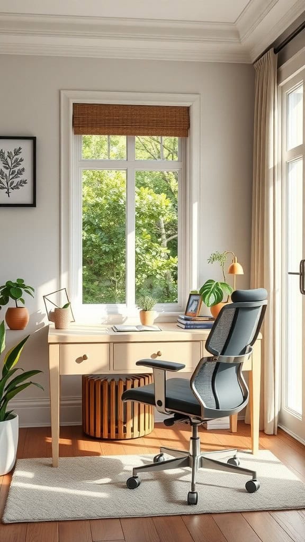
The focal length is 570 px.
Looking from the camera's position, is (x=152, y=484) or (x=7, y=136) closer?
(x=152, y=484)

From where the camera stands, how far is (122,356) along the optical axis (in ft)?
11.3

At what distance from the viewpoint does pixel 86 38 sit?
3910 mm

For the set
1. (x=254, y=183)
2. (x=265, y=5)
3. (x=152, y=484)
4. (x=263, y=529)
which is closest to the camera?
(x=263, y=529)

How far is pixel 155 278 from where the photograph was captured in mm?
4320

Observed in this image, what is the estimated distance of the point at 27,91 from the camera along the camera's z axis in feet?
13.3

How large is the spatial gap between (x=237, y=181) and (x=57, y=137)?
1355 mm

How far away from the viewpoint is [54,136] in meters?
4.07

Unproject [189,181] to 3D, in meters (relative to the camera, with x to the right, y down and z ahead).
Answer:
(0.27, -0.66, 4.25)

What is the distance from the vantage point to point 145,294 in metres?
4.30

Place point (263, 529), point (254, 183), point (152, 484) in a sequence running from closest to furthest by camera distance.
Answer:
1. point (263, 529)
2. point (152, 484)
3. point (254, 183)

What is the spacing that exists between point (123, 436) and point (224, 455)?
0.85 metres

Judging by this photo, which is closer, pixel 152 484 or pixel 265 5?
pixel 152 484

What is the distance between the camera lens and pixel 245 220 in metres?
4.30

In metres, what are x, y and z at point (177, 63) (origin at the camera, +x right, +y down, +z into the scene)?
(0.18, -1.52, 4.20)

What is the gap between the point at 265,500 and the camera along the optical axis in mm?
2791

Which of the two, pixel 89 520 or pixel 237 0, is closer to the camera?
pixel 89 520

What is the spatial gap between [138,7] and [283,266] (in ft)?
6.41

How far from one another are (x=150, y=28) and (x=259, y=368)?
2.40 m

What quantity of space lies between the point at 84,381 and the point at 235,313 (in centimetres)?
153

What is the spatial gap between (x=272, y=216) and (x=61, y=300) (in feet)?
5.24

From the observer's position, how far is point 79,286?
418 centimetres

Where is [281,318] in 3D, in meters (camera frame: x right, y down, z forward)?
(0.89, 0.33, 3.96)
